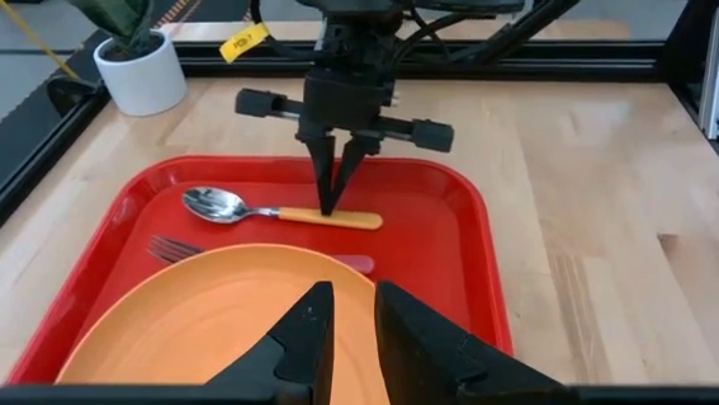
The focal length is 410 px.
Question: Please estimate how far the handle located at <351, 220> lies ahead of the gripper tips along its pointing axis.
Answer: approximately 269mm

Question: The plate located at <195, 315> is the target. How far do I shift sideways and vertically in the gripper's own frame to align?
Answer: left: 106mm / down: 117mm

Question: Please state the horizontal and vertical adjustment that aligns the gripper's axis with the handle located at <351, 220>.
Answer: right: 21mm / down: 65mm

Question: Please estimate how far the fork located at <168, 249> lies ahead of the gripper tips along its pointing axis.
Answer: approximately 260mm

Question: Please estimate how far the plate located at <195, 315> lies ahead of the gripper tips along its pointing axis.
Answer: approximately 185mm

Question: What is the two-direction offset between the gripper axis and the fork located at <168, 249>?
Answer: left: 151mm / down: 91mm

